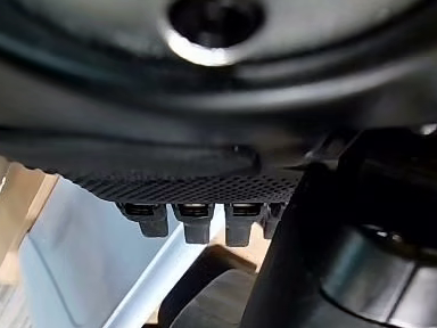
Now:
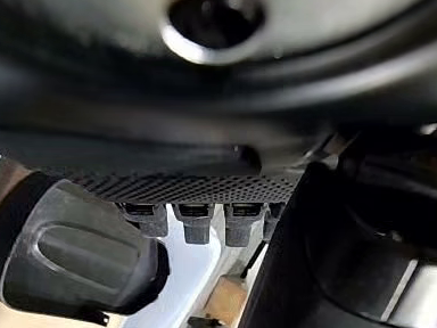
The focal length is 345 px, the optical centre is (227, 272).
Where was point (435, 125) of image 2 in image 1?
on the gripper
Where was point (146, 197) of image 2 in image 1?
on the gripper
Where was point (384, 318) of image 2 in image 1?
on the gripper
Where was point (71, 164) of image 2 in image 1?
on the gripper
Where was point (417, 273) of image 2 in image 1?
on the gripper
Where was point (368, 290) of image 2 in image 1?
on the gripper
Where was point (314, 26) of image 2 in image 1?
on the gripper
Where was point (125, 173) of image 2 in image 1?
on the gripper
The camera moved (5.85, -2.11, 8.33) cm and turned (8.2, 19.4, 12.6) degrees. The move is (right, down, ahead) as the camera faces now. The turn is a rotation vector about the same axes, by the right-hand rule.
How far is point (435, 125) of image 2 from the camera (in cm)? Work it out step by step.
Match in image 1: it moves with the camera, so can't triangulate
Estimated depth ≈ 5.7 cm
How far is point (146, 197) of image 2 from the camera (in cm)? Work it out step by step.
Match in image 1: it moves with the camera, so can't triangulate
Estimated depth ≈ 9.7 cm
